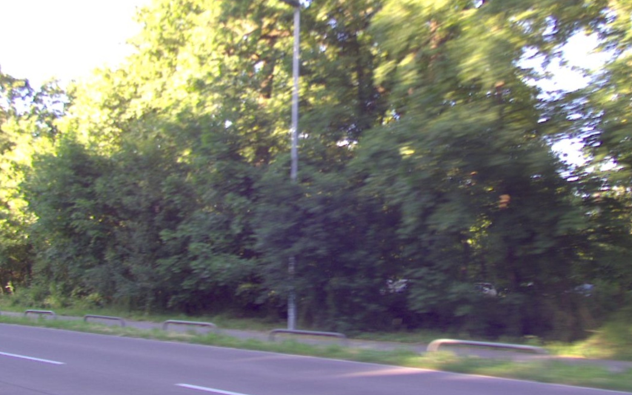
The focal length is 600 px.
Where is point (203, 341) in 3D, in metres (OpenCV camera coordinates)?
(-2.36, 2.93, 12.46)

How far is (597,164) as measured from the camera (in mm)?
12665

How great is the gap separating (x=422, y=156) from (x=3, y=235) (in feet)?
79.6

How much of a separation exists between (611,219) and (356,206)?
5.89 meters

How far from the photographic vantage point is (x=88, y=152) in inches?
944

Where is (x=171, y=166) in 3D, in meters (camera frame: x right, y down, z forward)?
(-5.64, -1.15, 24.04)

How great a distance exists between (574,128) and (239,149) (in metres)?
10.3

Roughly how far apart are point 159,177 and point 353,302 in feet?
32.4

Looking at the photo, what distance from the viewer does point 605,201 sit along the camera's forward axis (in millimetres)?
12973

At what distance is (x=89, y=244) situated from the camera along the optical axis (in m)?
24.2

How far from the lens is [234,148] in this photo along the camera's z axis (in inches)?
727

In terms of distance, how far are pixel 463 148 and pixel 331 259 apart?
471 cm

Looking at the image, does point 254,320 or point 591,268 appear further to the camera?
point 254,320

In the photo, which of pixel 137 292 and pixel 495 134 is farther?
pixel 137 292

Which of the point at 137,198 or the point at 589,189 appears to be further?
the point at 137,198

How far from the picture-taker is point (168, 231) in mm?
21948

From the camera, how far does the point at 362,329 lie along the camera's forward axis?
1530cm

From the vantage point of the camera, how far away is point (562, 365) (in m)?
9.93

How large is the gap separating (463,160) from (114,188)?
46.5 feet

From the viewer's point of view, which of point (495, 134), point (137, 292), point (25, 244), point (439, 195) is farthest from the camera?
point (25, 244)

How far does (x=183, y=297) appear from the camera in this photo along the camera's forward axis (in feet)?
66.2

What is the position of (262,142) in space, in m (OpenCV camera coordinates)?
(-1.74, -1.70, 19.91)

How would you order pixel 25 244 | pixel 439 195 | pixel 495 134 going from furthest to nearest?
pixel 25 244 → pixel 439 195 → pixel 495 134
